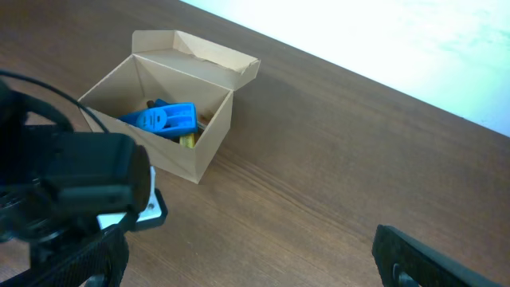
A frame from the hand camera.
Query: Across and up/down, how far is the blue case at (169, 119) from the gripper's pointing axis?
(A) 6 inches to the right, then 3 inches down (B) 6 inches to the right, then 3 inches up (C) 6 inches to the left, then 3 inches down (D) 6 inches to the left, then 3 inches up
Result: C
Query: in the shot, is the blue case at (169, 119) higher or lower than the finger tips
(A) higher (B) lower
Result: A
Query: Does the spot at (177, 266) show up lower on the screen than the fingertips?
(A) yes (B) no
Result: A
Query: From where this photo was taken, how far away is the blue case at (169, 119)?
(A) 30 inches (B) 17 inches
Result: B
